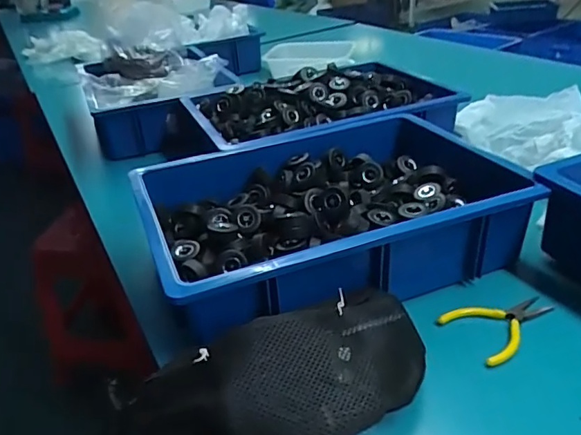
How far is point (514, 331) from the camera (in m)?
0.543
